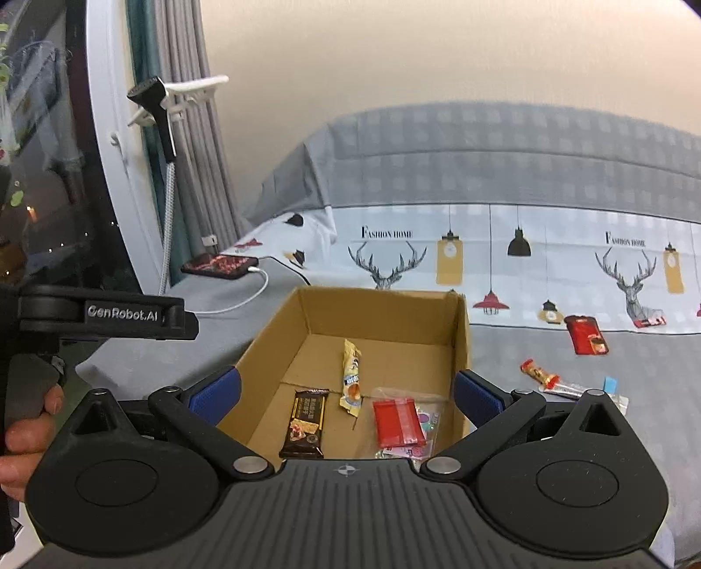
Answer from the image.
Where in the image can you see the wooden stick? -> No wooden stick in view
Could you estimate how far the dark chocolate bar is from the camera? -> 41.2 cm
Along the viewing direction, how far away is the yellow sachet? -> 46.5 cm
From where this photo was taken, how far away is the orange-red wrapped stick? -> 46.5 cm
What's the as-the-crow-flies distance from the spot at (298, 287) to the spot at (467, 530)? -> 54.1 cm
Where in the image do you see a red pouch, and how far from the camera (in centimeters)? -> (586, 335), 51.4 cm
